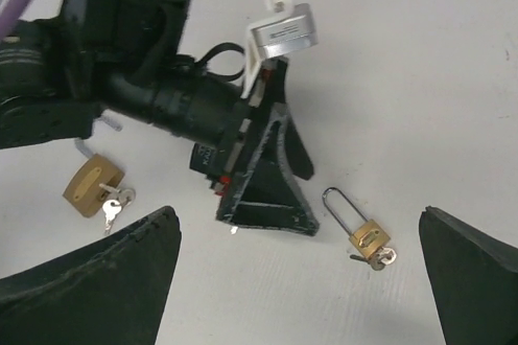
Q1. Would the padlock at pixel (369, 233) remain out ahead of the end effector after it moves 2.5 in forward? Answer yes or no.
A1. Yes

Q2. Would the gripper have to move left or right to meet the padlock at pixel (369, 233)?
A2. Right, I think.

